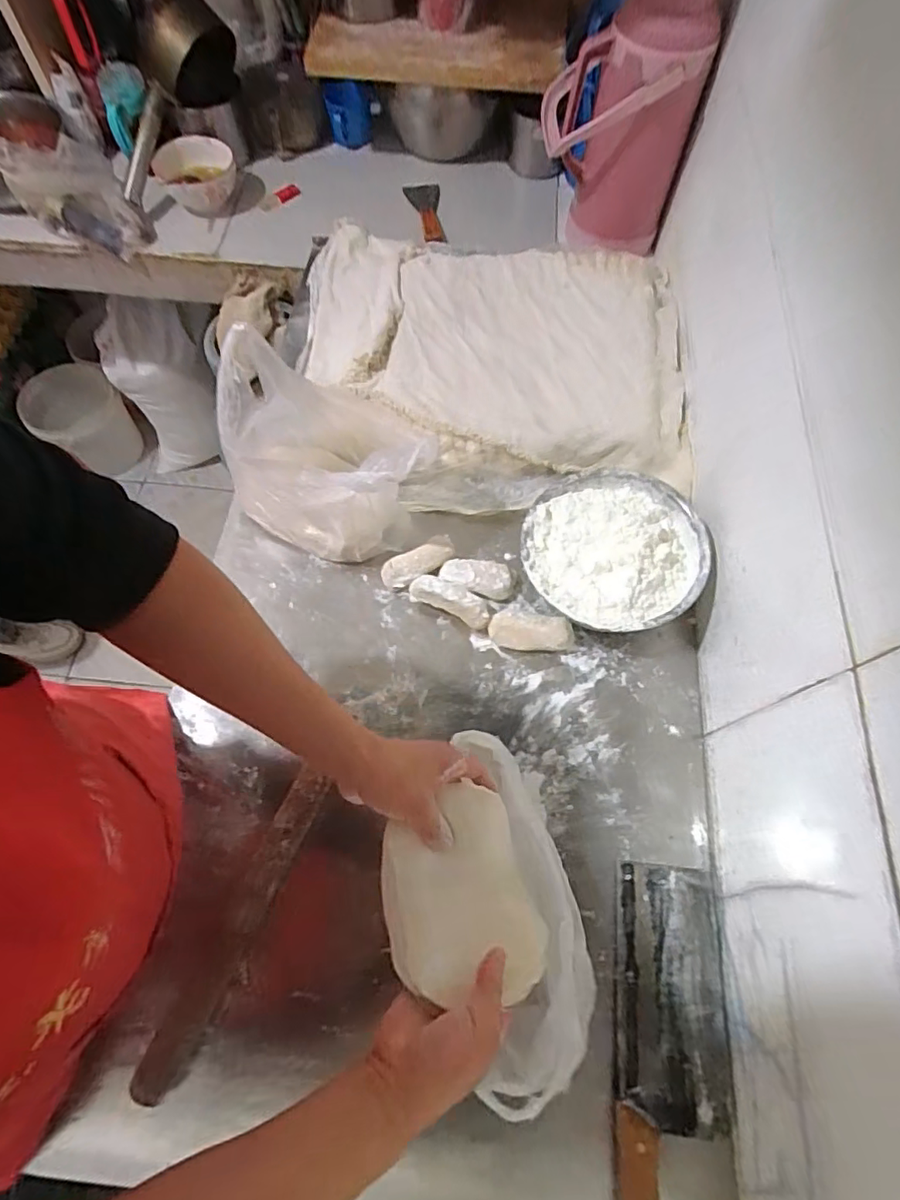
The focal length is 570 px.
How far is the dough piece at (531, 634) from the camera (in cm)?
66.2
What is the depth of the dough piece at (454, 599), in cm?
67.8
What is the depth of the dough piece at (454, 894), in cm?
47.8
